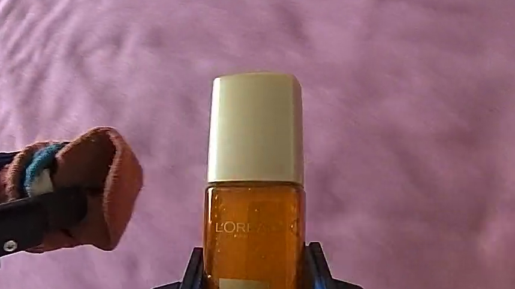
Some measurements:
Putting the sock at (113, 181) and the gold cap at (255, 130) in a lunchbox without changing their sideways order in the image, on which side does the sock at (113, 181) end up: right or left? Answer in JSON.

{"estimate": "left"}

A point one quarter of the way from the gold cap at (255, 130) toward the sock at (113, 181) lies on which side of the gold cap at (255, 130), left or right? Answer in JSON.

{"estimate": "left"}

